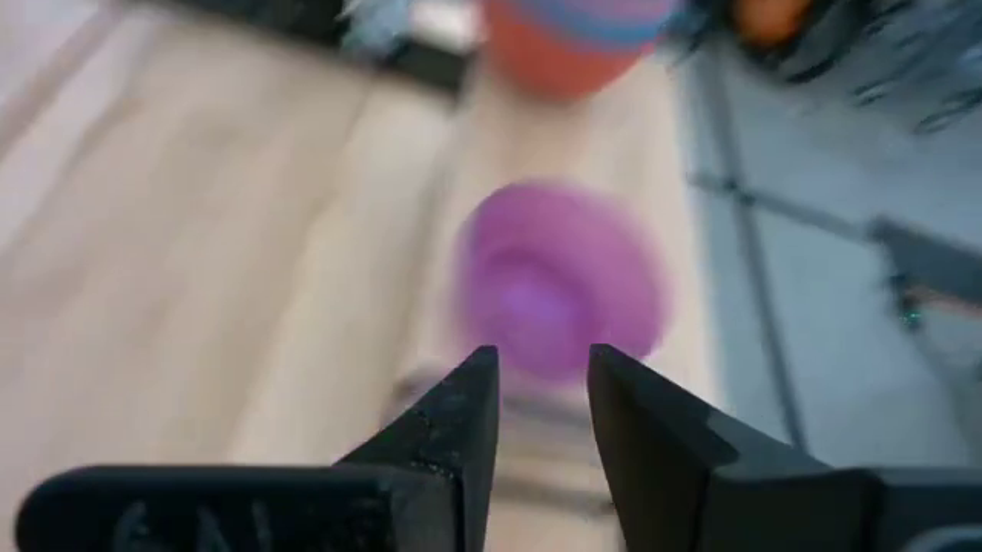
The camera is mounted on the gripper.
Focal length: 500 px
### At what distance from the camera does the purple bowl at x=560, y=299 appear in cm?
30 cm

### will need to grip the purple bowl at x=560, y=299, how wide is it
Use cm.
12 cm

